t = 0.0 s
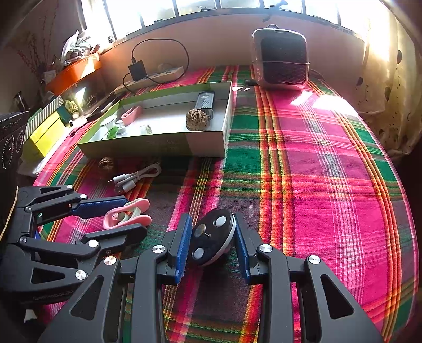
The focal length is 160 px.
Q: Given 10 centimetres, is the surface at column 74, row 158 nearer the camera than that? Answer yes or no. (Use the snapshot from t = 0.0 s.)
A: no
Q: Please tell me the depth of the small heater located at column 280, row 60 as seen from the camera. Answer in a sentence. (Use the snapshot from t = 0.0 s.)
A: It's roughly 23.2 centimetres from the lens.
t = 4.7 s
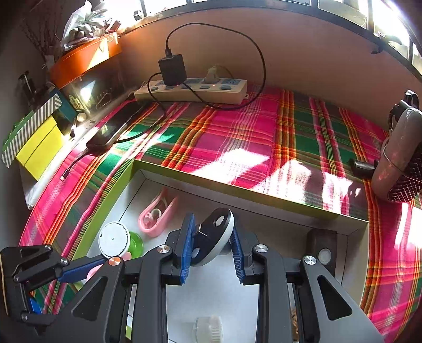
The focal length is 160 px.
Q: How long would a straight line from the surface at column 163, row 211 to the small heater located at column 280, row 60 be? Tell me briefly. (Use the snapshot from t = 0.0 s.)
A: Straight line: 31.3 centimetres.
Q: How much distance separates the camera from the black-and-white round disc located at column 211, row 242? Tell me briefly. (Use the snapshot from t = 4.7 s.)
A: Looks like 9.1 centimetres.
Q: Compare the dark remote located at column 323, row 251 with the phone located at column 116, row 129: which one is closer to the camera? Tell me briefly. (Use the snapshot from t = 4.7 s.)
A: Going with the dark remote.
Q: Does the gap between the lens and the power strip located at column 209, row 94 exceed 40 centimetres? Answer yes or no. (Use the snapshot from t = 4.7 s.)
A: no
